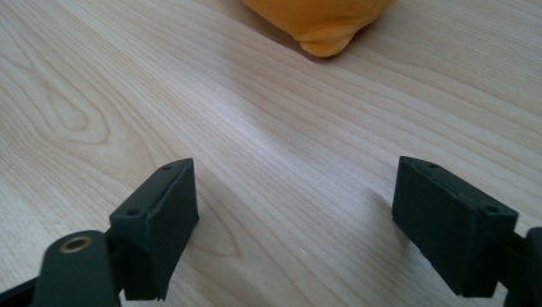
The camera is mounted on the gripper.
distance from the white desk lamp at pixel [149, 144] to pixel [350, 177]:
Not visible.
